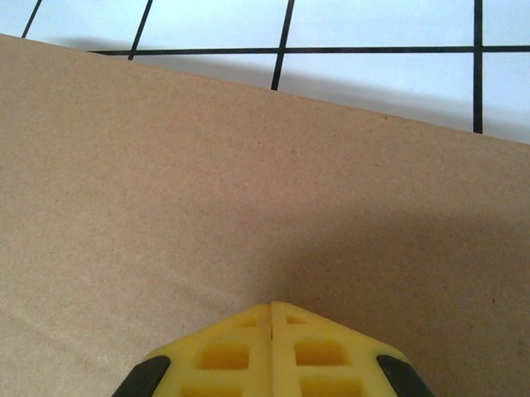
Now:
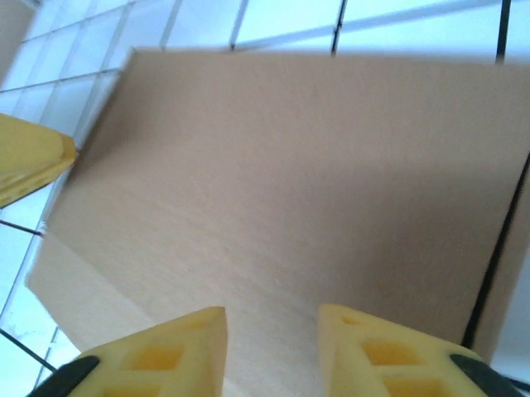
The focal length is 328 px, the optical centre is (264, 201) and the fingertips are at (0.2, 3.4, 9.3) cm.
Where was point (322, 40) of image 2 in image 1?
[262, 57]
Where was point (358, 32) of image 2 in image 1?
[307, 56]
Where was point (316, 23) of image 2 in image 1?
[254, 45]
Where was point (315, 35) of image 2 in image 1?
[250, 52]
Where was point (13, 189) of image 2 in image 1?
out of view
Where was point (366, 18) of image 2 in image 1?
[314, 48]
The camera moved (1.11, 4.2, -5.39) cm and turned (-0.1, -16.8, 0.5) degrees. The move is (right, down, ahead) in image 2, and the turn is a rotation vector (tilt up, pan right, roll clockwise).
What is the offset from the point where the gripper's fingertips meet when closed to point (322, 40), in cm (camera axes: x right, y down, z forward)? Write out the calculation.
Match in image 1: (262, 57)
Lens distortion: small
Corrected for the turn = (262, 57) rotated by (0.1, 16.8, -0.5) degrees = (360, 50)
Disparity in x = 360 − 322 = 38 px
Pixels from centre = 360 − 264 = 96 px
Depth = (focal length × move right − pixels from centre × move ahead) ÷ disparity = (328 × 1.11 − 96 × (-5.39)) ÷ 38 = (364.08 − (-517.44)) ÷ 38 = 881.52 ÷ 38 = 23.2 cm
Right of the camera = (x − centre x) × depth ÷ focal length = (322 − 264) × 23.2 ÷ 328 = 4.1 cm
Down from the camera = (y − centre y) × depth ÷ focal length = (40 − 201) × 23.2 ÷ 328 = -11.4 cm
Offset = (right, down, depth) − fingertips = (4.1, -11.4, 23.2) − (0.2, 3.4, 9.3) = (3.9, -14.8, 13.9) cm
Between the fingers? no
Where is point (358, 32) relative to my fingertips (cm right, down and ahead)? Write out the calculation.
Match in image 1: (307, 56)
Lens distortion: small
Corrected for the turn = (307, 56) rotated by (0.1, 16.8, -0.5) degrees = (411, 42)
Disparity in x = 411 − 358 = 53 px
Pixels from centre = 411 − 264 = 147 px
Depth = (focal length × move right − pixels from centre × move ahead) ÷ disparity = (328 × 1.11 − 147 × (-5.39)) ÷ 53 = (364.08 − (-792.33)) ÷ 53 = 1156.41 ÷ 53 = 21.8 cm
Right of the camera ≈ 6.4 cm
Down from the camera ≈ -11.3 cm
Offset = (right, down, depth) − fingertips = (6.4, -11.3, 21.8) − (0.2, 3.4, 9.3) = (6.2, -14.7, 12.5) cm
Between the fingers? no
